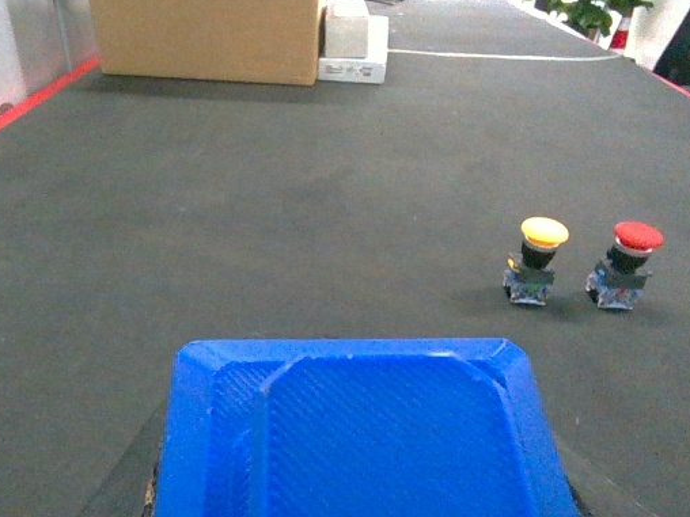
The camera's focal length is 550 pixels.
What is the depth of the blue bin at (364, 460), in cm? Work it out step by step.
Real span ≈ 4.8 cm
Edge pixels: (162, 460), (558, 460)
Span in pixels = 558 - 162 = 396 px
Distance = focal length × real span / span in pixels = 550 × 4.8 / 396 = 6.7 cm
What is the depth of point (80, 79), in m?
1.140
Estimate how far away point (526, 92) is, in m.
1.114
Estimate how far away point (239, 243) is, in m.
0.613
